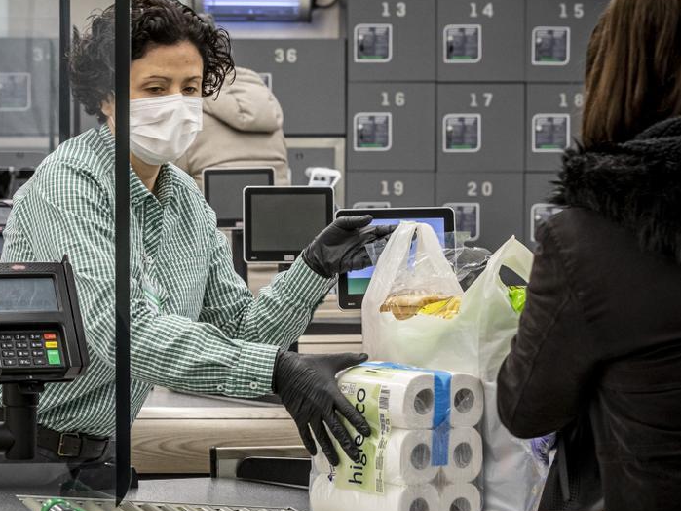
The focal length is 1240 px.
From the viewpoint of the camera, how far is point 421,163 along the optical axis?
786cm

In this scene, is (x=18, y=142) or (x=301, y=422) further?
(x=18, y=142)

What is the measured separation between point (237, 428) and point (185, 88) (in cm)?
122

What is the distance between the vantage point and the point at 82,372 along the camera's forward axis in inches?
68.2

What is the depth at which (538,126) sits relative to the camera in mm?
7940

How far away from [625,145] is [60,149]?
896mm

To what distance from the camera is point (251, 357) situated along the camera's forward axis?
1.91m

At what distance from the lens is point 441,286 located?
6.76ft

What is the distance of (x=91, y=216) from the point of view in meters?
1.89

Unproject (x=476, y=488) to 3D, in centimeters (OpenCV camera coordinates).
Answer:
(21, 36, 192)

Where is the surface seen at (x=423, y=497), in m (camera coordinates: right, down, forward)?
(0.12, 0.36, 1.86)

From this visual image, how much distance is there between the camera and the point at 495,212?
791 cm

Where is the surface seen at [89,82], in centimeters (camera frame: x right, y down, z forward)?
(-39, -27, 189)

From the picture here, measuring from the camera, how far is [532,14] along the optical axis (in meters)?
7.86

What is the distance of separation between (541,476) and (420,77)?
6.02 metres

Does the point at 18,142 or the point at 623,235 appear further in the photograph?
the point at 18,142

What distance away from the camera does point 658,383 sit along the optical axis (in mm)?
1488

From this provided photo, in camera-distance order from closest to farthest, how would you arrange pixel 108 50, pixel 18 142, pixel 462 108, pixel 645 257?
pixel 645 257 → pixel 108 50 → pixel 18 142 → pixel 462 108

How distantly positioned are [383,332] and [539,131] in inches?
241

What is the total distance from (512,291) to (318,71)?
19.2ft

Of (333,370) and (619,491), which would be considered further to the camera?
(333,370)

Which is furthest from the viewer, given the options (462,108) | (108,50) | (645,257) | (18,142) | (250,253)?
(462,108)

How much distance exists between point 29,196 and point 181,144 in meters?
0.30
